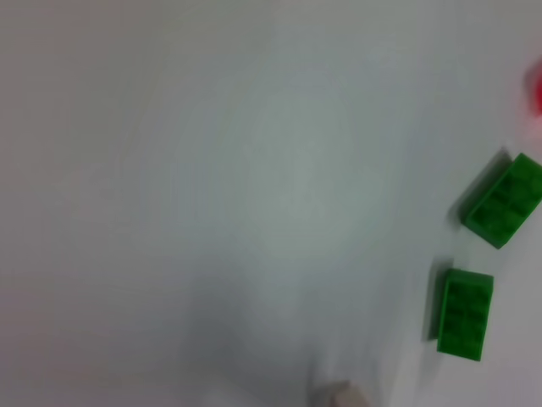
**Looking at the picture, what's the actual width of the green block @ <467, 290>?**
1.7 cm

**Give me a length estimate for the green block @ <467, 290>.
a) 4.9 cm
b) 3.2 cm**
b

